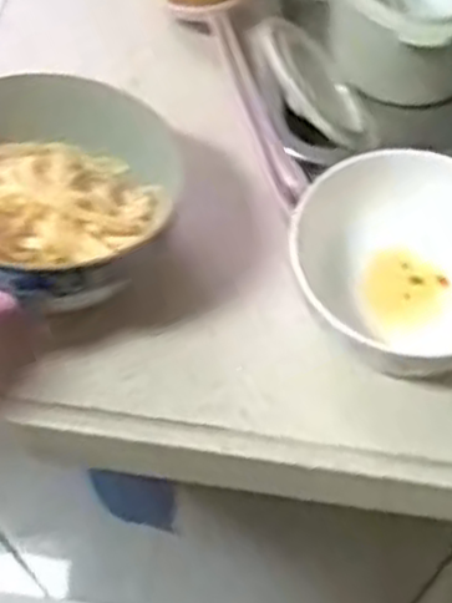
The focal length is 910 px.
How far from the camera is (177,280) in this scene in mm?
548

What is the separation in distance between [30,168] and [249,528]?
83.8 centimetres

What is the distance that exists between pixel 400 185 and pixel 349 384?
0.121 m

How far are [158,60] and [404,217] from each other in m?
0.226

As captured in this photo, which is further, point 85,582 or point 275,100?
point 85,582

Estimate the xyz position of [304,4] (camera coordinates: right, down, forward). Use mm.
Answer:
(61, -231, 686)

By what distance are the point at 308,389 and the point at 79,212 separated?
0.534 feet

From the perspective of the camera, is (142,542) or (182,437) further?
(142,542)

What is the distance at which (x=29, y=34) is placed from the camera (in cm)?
66.7

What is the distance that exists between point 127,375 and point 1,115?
0.170 metres

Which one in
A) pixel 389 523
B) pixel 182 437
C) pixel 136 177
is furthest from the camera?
pixel 389 523

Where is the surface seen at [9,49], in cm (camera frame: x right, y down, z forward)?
(-16.2, -18.8, 66.8)

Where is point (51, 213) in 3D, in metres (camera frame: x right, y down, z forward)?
(-0.096, -0.049, 0.501)

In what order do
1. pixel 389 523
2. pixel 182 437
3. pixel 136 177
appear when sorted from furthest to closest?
pixel 389 523, pixel 136 177, pixel 182 437

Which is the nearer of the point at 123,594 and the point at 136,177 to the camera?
the point at 136,177

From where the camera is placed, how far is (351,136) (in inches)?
22.68

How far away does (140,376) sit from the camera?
0.528 meters

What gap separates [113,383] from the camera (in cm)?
52.7

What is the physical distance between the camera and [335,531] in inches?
47.60

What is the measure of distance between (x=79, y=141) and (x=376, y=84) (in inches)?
8.52

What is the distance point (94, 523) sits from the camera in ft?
4.279

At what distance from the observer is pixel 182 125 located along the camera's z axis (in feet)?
2.076

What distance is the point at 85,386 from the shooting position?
1.719 feet
